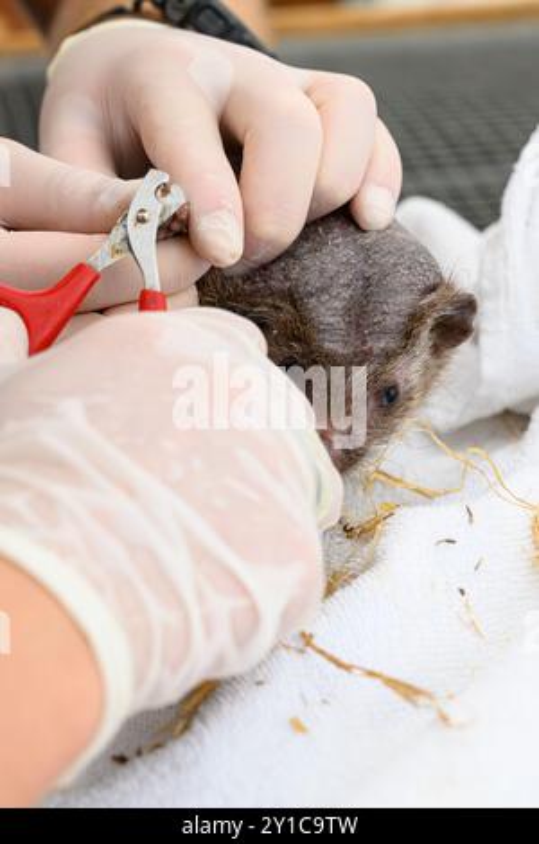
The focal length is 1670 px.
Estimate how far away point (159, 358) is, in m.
0.44
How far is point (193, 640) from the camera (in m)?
0.42
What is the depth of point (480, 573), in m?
0.53
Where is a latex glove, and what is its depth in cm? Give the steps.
Location: (239, 106)
Opposite edges: (53, 78), (397, 193)
Span in the image = sqrt((397 - 53)**2 + (193 - 78)**2) = 363 px
Physical span ~ 13.0 cm
Distance = focal length * physical span / span in the image = 1670 * 13.0 / 363 = 59.8 cm
